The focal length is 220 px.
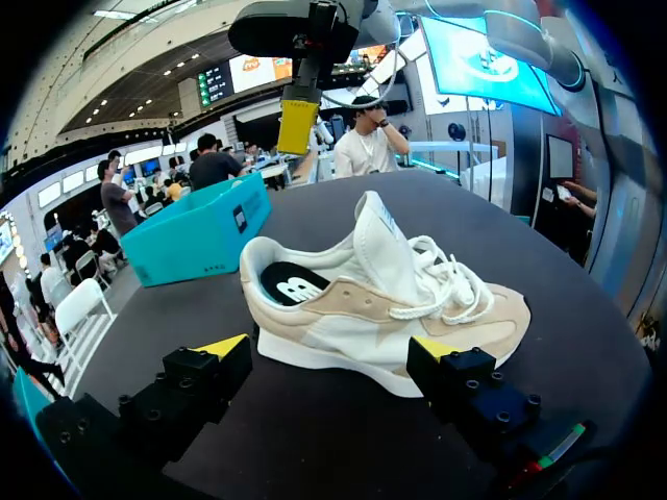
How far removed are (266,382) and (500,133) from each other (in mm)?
3429

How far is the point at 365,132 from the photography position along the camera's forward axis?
1344 mm

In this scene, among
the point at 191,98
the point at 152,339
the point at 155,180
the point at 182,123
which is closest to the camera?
the point at 152,339

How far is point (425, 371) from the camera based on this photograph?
0.08 metres

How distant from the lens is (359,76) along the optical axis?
5.30 meters

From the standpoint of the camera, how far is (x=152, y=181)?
166.94 inches

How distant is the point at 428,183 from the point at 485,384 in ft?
2.53

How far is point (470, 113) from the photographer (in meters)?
2.49

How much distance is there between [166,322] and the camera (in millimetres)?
288

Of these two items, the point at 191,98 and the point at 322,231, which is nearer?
the point at 322,231

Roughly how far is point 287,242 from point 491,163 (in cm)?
184.8

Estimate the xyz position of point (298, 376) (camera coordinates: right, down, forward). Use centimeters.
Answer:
(-3.3, 12.2, 19.7)

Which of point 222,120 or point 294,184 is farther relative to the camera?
point 222,120

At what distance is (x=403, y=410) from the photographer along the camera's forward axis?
0.15 m

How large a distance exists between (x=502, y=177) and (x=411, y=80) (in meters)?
4.41

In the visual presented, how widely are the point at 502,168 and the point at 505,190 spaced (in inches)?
9.34

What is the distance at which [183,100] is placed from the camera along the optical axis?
479.9cm

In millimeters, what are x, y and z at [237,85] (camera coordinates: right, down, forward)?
(-2935, -5296, 4909)

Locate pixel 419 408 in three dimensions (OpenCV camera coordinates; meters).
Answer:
(0.076, 0.132, 0.144)

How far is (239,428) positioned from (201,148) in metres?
2.17

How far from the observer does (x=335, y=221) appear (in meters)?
0.52

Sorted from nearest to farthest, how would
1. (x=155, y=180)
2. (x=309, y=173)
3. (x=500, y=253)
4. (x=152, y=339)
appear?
(x=152, y=339) < (x=500, y=253) < (x=309, y=173) < (x=155, y=180)

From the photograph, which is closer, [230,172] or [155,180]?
[230,172]
